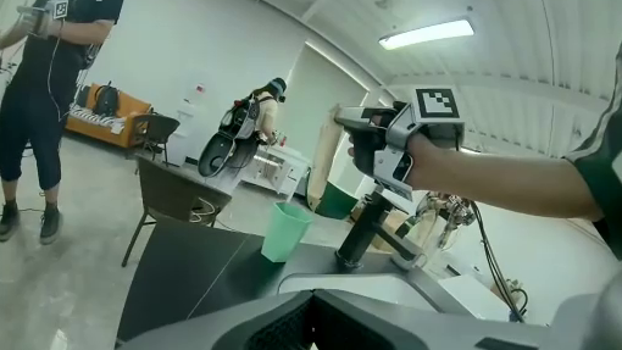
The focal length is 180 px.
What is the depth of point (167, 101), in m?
2.030
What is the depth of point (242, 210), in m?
2.087
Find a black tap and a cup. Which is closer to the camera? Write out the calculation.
Black tap: at (364, 232), depth ≈ 40.0 cm
Cup: at (283, 229), depth ≈ 29.0 cm
Comparison: 29.0 < 40.0
Closer: cup
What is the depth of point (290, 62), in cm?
250.6
